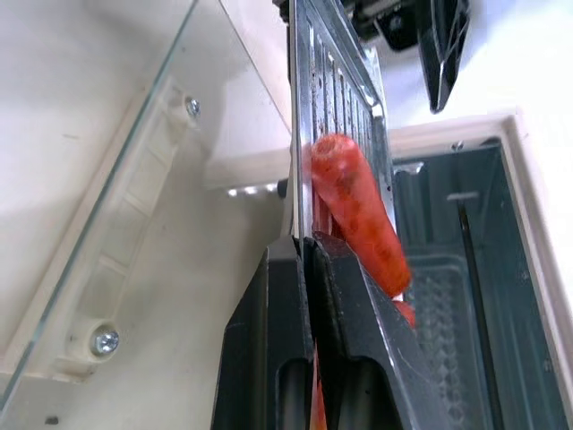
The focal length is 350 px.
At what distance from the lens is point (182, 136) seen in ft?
0.827

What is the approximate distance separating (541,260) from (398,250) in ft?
0.373

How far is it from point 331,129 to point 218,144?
15.6cm

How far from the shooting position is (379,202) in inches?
4.97

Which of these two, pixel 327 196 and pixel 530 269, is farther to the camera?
pixel 530 269

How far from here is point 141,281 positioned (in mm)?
198

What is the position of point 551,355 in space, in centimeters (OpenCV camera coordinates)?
(13.8, 7.2, 17.9)

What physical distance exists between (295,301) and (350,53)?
154 millimetres

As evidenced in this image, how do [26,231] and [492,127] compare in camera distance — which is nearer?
[26,231]

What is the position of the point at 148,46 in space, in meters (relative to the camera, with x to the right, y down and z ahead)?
(-0.089, -0.112, 0.233)

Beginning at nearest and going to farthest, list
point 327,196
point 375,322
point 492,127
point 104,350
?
point 375,322 → point 327,196 → point 104,350 → point 492,127

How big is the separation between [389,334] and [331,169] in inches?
2.51

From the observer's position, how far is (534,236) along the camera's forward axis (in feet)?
0.650

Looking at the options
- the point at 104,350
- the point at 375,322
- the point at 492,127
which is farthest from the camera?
the point at 492,127

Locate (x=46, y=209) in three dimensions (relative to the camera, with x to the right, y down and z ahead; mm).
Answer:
(-105, -2, 156)

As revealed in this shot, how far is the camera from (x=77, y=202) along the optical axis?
0.170 meters

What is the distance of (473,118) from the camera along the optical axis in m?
0.252

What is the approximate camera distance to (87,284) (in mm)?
166

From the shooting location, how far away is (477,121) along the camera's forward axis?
24.9 centimetres

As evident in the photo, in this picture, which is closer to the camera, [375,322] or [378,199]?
[375,322]

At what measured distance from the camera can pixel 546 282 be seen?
18.5cm

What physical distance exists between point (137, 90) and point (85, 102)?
0.041 m

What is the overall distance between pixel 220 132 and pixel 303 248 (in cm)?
23.5
